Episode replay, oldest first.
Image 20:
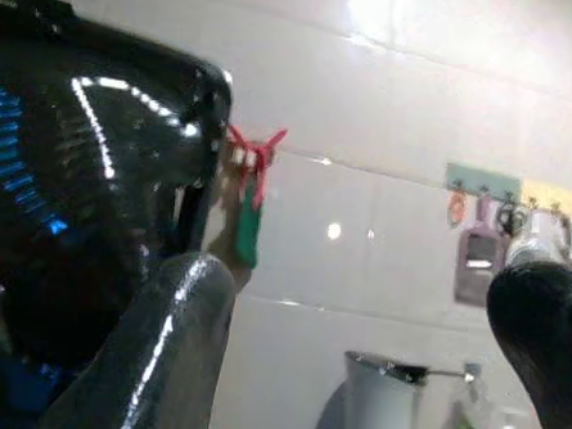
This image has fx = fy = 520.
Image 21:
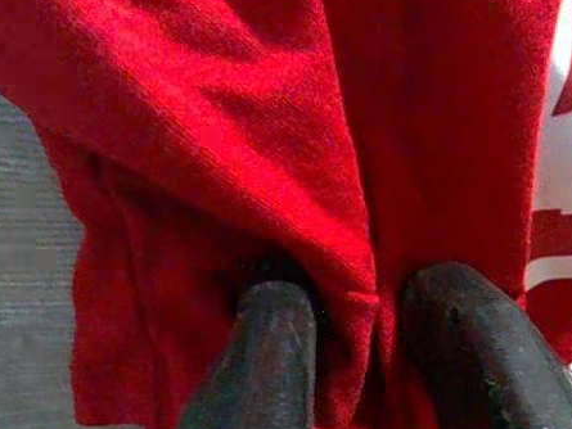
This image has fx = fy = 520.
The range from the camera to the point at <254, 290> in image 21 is 8 cm.
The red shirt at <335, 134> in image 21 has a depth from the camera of 9 cm.
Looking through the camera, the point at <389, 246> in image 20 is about 99 cm away.
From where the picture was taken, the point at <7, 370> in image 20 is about 51 cm away.
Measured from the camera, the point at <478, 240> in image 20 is 103 cm away.
